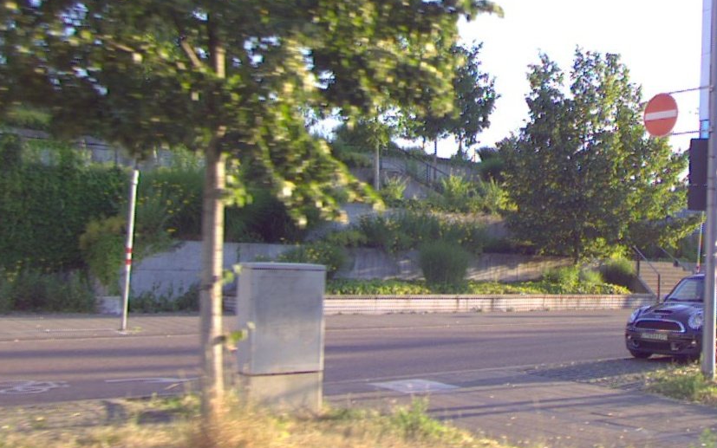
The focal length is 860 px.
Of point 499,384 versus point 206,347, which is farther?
point 499,384

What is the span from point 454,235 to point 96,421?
1920 centimetres

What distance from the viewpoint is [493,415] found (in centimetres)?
860

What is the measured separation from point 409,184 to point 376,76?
26015 millimetres

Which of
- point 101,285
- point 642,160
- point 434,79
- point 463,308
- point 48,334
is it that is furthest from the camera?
point 642,160

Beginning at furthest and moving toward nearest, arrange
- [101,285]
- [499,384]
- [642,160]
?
[642,160], [101,285], [499,384]

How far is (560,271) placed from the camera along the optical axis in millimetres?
28079

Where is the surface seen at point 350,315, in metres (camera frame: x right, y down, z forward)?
(-0.14, 2.04, 19.81)

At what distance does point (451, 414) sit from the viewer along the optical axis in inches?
336

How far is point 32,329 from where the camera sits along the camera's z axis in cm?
1529

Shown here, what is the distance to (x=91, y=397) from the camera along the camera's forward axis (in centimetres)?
948

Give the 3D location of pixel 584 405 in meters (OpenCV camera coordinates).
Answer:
(2.51, 1.92, 9.22)

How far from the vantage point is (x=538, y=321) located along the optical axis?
2036 cm

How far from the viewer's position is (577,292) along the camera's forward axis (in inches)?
999

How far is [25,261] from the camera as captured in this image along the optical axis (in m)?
21.1

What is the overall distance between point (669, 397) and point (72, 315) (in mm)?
12540

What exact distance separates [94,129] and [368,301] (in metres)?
15.5

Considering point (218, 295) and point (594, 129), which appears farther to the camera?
point (594, 129)

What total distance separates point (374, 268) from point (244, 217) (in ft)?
13.9

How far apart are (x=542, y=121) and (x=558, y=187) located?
322 cm

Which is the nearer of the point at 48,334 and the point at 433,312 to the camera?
the point at 48,334

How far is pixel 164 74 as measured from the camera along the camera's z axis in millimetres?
5461

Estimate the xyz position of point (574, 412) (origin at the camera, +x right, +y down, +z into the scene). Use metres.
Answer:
(2.26, 1.90, 8.74)
